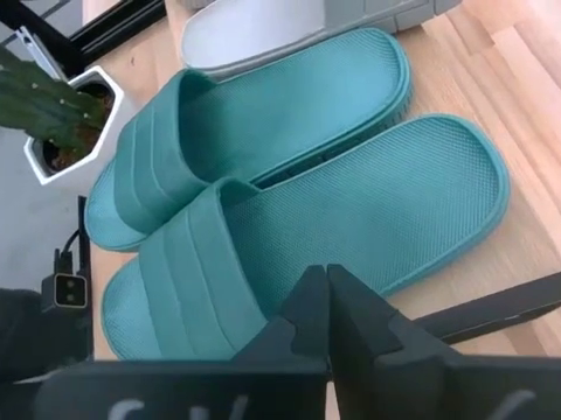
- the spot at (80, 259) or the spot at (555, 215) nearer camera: The spot at (555, 215)
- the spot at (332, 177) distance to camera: 23 cm
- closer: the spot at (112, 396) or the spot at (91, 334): The spot at (112, 396)
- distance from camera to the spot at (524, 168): 34 cm
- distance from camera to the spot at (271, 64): 28 cm
